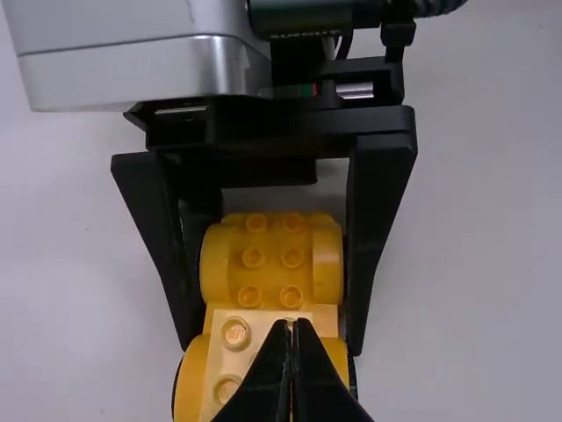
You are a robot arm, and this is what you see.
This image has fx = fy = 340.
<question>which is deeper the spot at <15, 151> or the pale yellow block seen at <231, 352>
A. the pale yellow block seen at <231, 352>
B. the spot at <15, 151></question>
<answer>B. the spot at <15, 151></answer>
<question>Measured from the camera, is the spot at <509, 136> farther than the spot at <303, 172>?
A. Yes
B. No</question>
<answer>A. Yes</answer>
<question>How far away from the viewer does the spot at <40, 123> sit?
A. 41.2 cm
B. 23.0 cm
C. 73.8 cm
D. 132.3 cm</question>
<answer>B. 23.0 cm</answer>
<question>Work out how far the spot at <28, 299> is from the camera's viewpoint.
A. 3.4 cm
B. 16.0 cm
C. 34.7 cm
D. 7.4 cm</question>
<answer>B. 16.0 cm</answer>
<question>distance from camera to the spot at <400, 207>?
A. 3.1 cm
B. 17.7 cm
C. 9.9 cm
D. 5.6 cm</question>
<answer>B. 17.7 cm</answer>
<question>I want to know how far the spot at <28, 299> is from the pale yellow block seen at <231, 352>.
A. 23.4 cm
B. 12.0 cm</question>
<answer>B. 12.0 cm</answer>
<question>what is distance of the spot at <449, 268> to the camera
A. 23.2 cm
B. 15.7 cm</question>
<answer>B. 15.7 cm</answer>
